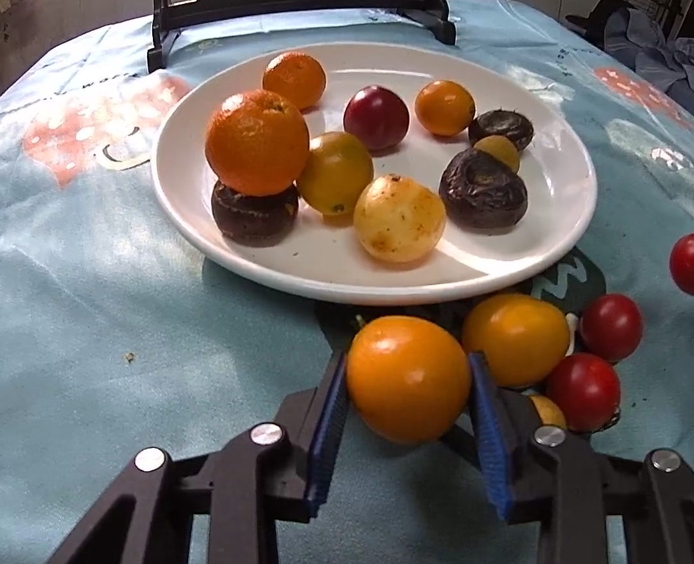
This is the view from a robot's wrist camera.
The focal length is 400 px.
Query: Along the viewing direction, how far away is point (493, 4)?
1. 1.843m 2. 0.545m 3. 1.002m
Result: 2
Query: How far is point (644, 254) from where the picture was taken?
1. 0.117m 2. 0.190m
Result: 2
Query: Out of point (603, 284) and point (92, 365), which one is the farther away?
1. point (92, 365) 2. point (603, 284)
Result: 2
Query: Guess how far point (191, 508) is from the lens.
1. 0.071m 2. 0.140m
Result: 1
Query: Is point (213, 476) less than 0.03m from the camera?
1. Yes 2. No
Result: 2
